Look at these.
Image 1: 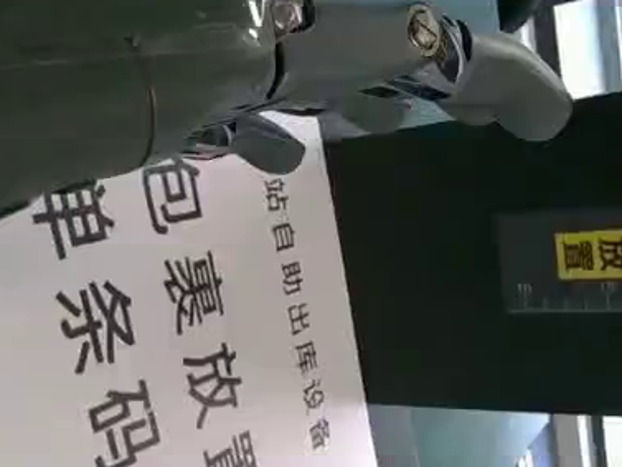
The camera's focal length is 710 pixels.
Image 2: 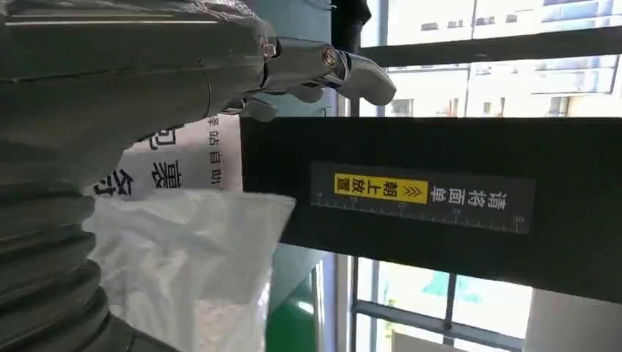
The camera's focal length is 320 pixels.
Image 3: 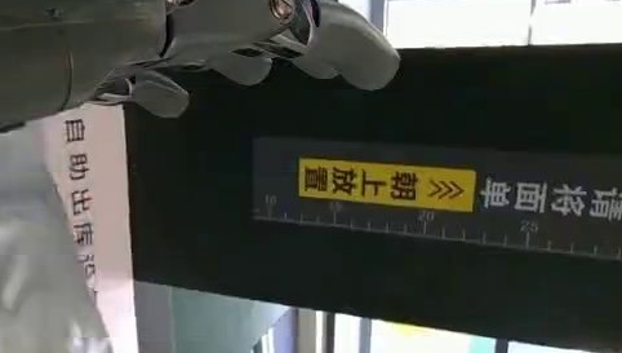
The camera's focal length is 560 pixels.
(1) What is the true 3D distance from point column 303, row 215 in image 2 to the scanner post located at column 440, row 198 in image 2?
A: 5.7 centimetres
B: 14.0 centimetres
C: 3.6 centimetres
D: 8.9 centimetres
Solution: B: 14.0 centimetres
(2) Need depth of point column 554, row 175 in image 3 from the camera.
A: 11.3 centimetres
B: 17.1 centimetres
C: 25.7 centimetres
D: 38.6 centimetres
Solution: C: 25.7 centimetres
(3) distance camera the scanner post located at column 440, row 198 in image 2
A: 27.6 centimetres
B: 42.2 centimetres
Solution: A: 27.6 centimetres
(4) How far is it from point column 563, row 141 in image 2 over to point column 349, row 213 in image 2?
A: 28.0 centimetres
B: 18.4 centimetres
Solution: B: 18.4 centimetres
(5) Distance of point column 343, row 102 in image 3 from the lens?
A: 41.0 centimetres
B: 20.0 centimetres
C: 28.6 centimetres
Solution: C: 28.6 centimetres
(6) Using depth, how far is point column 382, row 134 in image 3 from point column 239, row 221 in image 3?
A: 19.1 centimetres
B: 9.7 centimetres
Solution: B: 9.7 centimetres
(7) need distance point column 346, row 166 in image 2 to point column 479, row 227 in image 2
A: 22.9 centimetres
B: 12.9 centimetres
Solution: B: 12.9 centimetres
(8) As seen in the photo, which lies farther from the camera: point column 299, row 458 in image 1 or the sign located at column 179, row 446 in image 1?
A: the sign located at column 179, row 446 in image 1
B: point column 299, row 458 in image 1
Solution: B: point column 299, row 458 in image 1
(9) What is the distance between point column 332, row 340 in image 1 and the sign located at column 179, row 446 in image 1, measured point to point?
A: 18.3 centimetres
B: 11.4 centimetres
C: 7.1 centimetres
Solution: B: 11.4 centimetres
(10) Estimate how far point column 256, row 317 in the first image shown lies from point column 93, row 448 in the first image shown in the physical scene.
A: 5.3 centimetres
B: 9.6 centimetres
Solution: B: 9.6 centimetres
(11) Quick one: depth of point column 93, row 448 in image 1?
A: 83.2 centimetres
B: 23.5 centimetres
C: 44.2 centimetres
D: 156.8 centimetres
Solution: B: 23.5 centimetres
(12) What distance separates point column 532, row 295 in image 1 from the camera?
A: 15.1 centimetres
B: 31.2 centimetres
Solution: B: 31.2 centimetres
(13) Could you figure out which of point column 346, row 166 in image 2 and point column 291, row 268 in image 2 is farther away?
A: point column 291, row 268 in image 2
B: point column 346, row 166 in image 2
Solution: A: point column 291, row 268 in image 2
